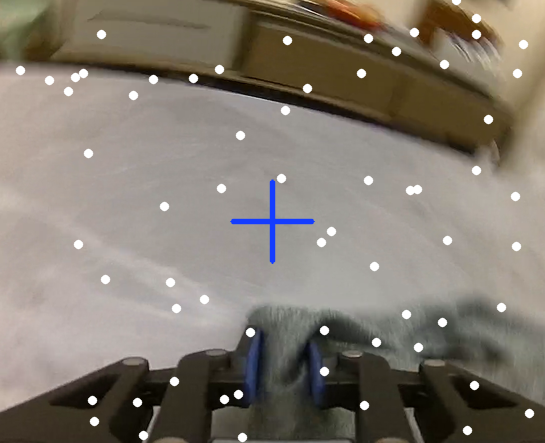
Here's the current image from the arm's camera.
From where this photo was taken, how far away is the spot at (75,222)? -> 0.20 m
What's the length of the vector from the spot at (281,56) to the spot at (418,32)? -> 0.74 m
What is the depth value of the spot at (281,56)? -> 1.21 m
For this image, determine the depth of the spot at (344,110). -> 1.36 m
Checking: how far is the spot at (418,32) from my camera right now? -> 1.46 m
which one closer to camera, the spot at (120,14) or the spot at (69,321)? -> the spot at (69,321)
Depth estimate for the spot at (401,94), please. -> 1.31 m
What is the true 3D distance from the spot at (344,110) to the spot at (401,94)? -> 0.23 m
